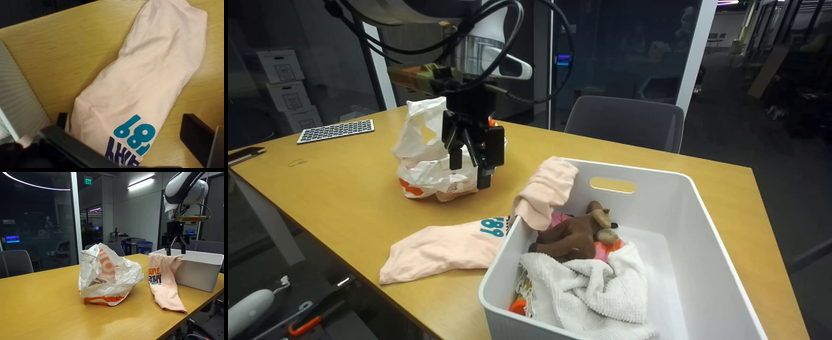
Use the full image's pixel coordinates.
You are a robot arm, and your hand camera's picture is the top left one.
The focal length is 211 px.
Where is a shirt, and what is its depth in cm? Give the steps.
Position in the image: (145, 63)
Endpoints: (116, 58), (177, 96)
Size in the image = √((177 − 116)² + (96 − 58)²) = 72 px
Physical size ≈ 11.3 cm
Distance from the camera = focal length × physical size / size in the image = 211 × 11.3 / 72 = 33.1 cm
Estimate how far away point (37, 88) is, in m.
0.365
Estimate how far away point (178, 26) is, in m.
0.321
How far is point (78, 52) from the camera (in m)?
0.354
